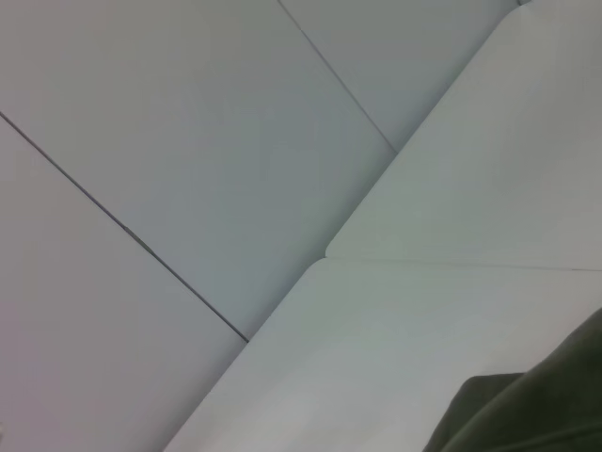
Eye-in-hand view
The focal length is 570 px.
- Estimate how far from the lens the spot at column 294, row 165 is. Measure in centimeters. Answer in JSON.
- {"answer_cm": 83.3}
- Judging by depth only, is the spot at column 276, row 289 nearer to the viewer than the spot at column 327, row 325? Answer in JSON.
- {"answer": false}
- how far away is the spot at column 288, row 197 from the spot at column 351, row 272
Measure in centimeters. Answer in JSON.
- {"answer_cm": 16.8}
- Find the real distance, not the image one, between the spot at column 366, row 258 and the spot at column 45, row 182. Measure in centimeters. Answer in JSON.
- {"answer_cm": 39.8}
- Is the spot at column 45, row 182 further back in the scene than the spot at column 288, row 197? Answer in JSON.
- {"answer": false}
